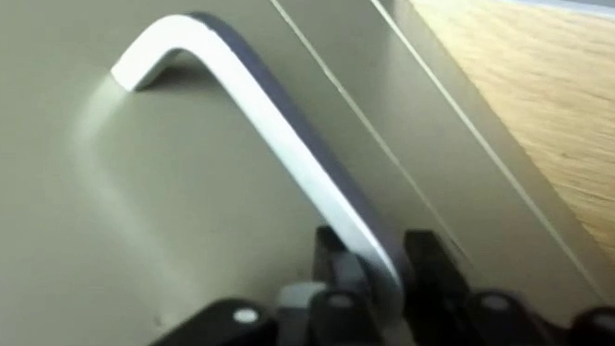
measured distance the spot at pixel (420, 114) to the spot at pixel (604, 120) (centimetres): 9.9
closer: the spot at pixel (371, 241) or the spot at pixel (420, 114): spot at pixel (371, 241)
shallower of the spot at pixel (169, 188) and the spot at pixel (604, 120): spot at pixel (169, 188)
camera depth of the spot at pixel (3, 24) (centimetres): 16.8
